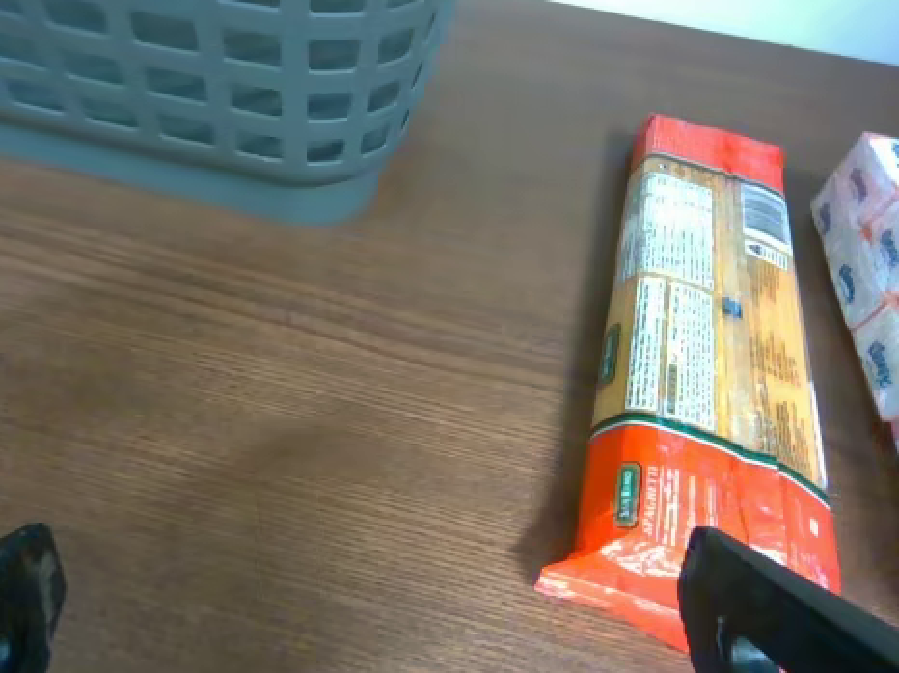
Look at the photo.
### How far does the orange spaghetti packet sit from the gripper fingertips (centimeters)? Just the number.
16.7

